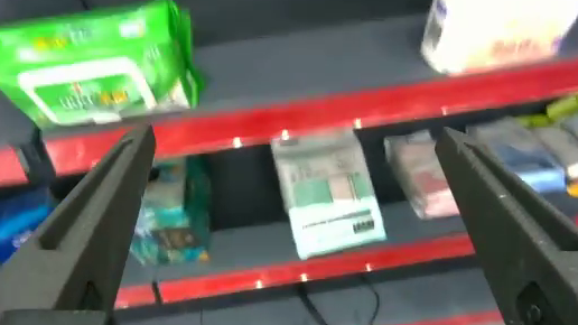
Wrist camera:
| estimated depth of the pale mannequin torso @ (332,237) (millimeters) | Not visible. |
